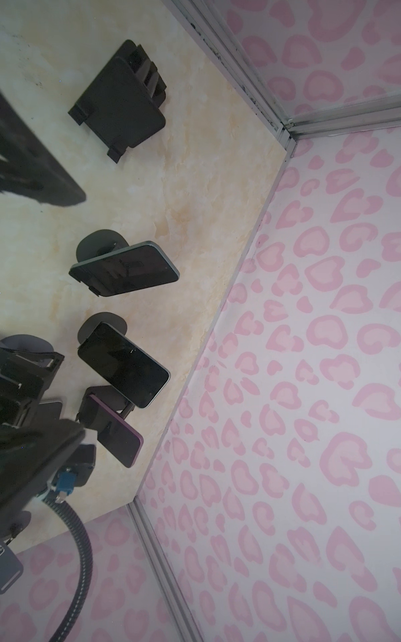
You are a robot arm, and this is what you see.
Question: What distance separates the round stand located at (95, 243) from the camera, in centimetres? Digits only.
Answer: 36.7

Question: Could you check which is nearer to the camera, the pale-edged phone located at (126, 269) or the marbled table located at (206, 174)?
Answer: pale-edged phone

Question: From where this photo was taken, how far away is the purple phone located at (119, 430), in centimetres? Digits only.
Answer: 41.7

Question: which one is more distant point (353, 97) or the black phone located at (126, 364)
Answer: point (353, 97)

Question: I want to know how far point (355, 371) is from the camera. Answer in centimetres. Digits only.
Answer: 41.2

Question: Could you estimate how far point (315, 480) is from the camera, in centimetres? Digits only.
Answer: 43.4

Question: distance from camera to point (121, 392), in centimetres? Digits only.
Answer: 35.5

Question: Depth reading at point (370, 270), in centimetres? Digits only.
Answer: 41.5

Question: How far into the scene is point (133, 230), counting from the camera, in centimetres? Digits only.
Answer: 39.5

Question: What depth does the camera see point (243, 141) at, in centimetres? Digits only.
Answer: 44.4

